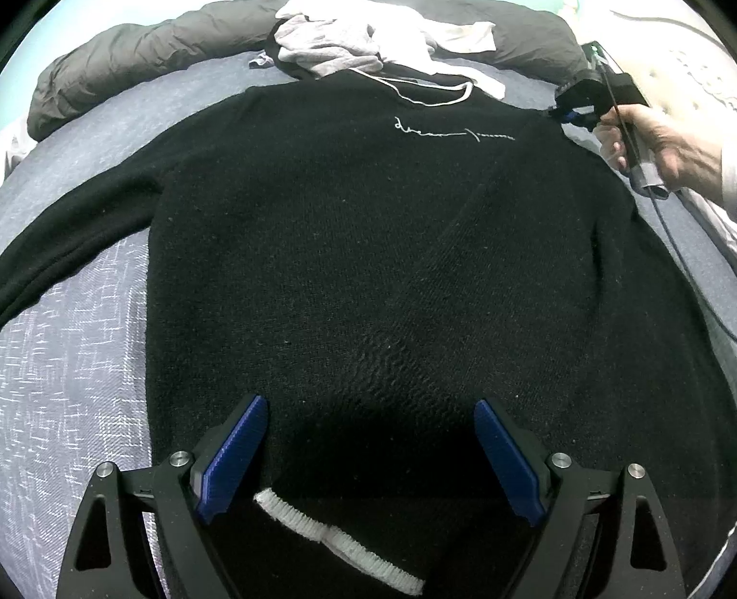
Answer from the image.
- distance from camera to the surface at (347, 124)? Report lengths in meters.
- ~0.199 m
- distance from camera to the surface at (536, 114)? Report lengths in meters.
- ~0.288 m
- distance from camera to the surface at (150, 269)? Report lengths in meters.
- ~0.114 m
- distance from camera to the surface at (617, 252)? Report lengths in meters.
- ~0.155 m
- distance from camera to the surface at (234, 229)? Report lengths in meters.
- ~0.133 m
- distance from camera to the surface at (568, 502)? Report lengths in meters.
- ~0.045 m
